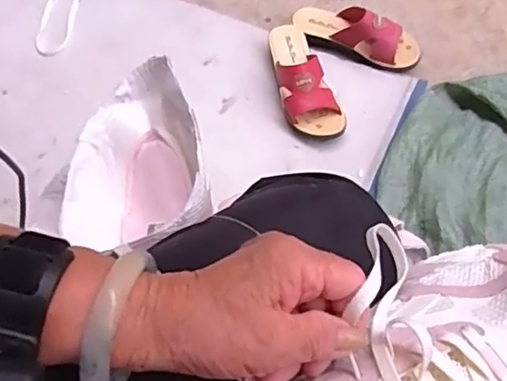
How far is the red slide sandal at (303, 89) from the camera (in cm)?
91.6
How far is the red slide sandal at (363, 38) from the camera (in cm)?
97.4
